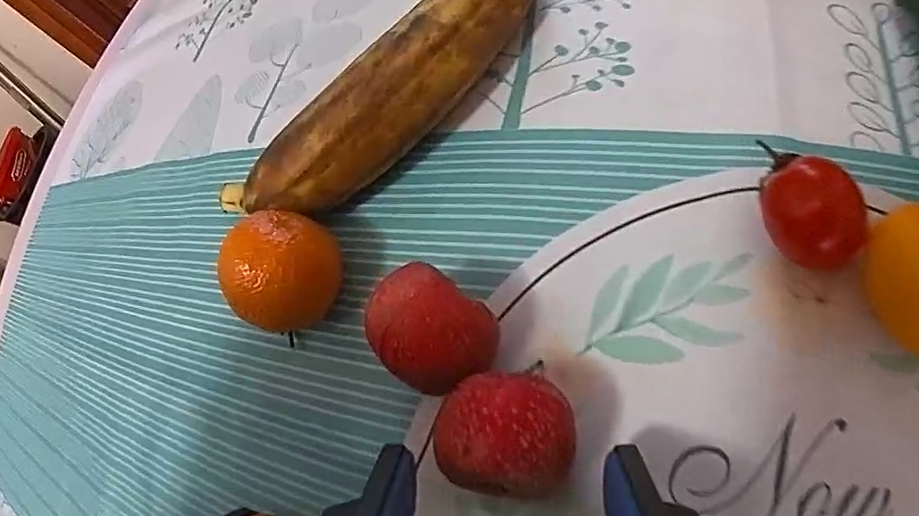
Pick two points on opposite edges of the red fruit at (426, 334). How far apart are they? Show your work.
Actual size: about 2.6 cm
Endpoints: (396, 376), (459, 290)
Size in pixels = sqrt((459 - 396)^2 + (376 - 290)^2) = 107 px
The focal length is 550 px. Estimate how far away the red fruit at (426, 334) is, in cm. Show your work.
Depth = focal length * actual size / size in pixels = 550 * 2.6 / 107 = 13.4 cm
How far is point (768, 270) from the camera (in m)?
0.132
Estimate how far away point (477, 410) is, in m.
0.116
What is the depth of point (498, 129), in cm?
17.4
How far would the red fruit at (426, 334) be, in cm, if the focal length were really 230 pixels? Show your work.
Depth = focal length * actual size / size in pixels = 230 * 2.6 / 107 = 5.6 cm
